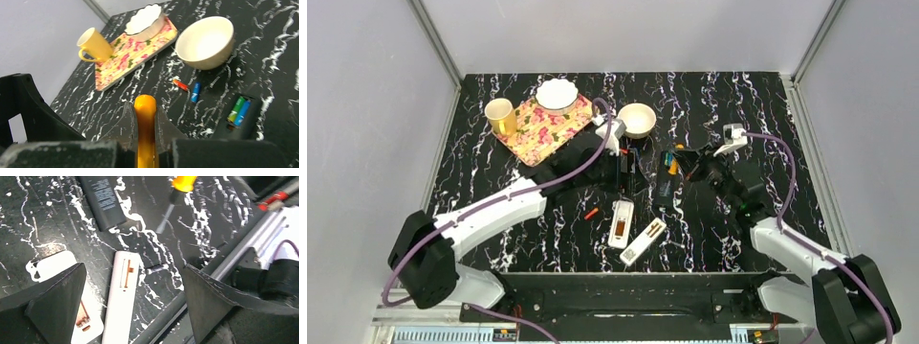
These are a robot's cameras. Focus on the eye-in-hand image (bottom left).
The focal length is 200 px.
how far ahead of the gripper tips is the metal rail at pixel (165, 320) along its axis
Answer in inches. around 2.1 in
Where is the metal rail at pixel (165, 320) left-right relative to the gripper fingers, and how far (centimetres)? right 5.9 cm
